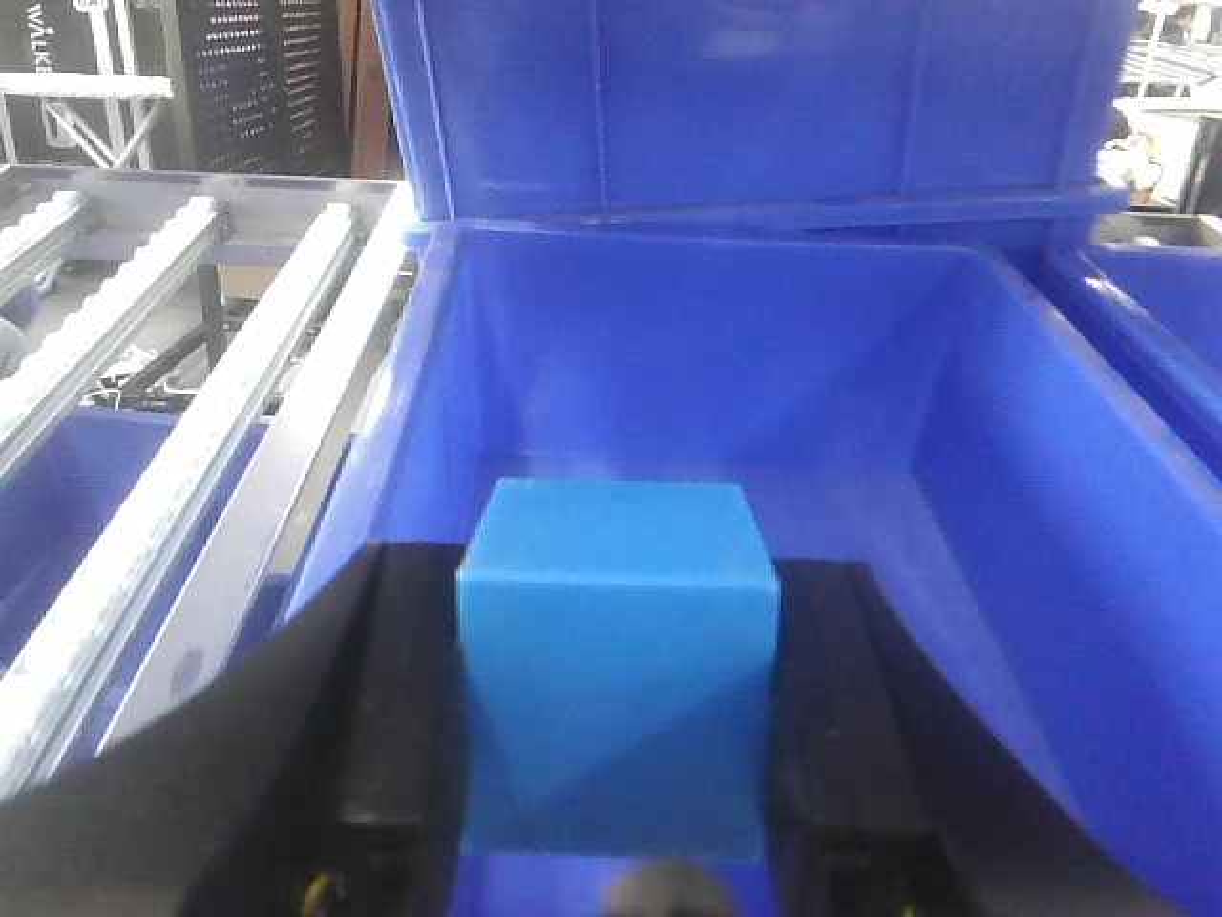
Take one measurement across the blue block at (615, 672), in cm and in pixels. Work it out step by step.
Physical size ≈ 4.5 cm
Endpoints: (610, 857), (622, 483)
Apparent size = √((622 - 610)² + (857 - 483)²) = 374 px
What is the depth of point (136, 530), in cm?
60.7
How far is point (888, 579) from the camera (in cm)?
57.6
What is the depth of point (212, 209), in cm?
107.7
